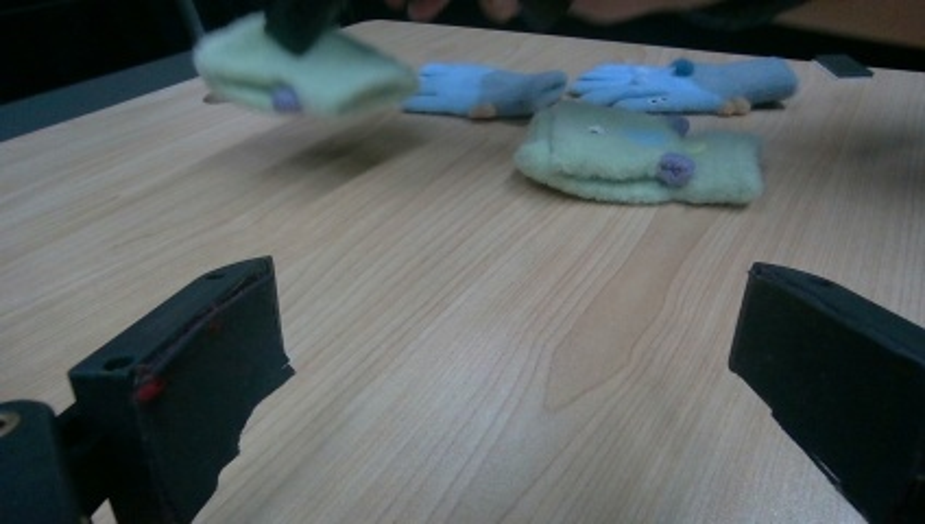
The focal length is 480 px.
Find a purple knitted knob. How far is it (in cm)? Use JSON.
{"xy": [675, 164], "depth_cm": 21.8}
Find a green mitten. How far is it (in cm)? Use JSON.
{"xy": [607, 153], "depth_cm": 22.5}
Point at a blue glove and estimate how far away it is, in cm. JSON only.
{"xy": [688, 86], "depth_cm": 31.0}
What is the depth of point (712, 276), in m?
0.185
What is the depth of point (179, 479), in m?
0.064
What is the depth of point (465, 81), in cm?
35.1
